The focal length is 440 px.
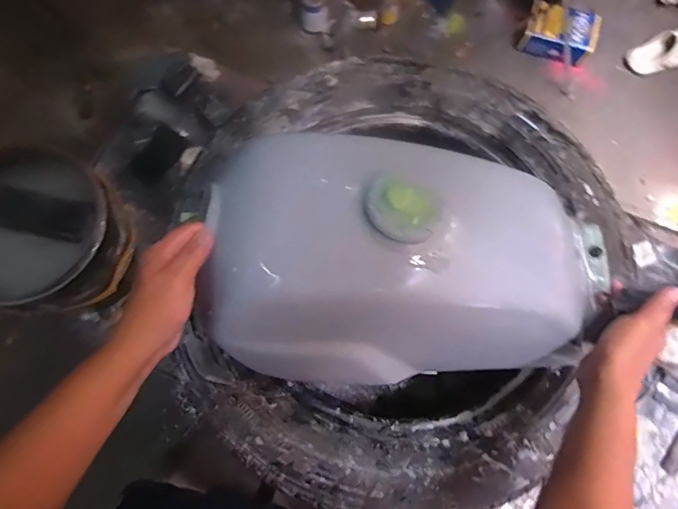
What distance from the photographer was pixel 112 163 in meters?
0.879

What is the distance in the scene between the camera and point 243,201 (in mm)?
457

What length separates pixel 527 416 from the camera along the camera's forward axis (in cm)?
55.9

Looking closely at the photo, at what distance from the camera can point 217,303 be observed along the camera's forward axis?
44.4 cm

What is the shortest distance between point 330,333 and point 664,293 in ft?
1.157

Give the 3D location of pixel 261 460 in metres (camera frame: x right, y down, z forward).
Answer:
(-0.095, 0.252, 0.543)

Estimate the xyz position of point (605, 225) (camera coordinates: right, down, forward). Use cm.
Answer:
(37.5, -4.1, 62.5)

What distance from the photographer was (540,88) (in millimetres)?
1810

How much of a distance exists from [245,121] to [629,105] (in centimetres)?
170.2

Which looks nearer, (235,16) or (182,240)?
(182,240)

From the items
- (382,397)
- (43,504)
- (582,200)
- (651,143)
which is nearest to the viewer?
(43,504)

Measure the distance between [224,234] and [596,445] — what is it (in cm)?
40.2

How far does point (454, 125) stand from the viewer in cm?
67.9

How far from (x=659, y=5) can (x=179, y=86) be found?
1950mm

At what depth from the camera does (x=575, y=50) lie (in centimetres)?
162.7

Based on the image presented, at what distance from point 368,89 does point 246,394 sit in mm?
468

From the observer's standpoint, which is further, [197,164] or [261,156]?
[197,164]

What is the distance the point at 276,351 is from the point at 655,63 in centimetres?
196.6

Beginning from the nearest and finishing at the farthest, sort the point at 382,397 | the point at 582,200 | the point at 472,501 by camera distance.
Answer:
the point at 472,501 → the point at 582,200 → the point at 382,397

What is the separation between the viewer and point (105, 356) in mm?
392

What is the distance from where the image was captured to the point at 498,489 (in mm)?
538

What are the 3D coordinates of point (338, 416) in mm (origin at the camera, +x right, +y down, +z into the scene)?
(0, 209, 573)

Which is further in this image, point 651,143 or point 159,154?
point 651,143
